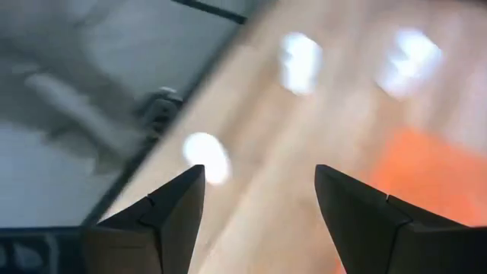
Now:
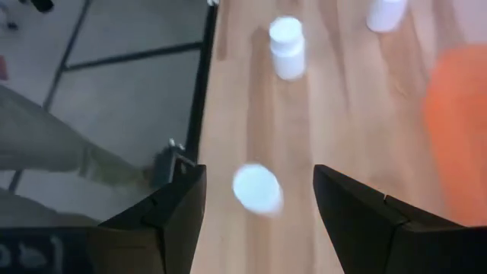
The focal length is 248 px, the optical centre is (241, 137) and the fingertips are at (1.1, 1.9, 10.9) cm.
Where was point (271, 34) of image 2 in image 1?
[286, 45]
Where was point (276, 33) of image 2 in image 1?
[291, 46]
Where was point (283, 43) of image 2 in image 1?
[292, 58]
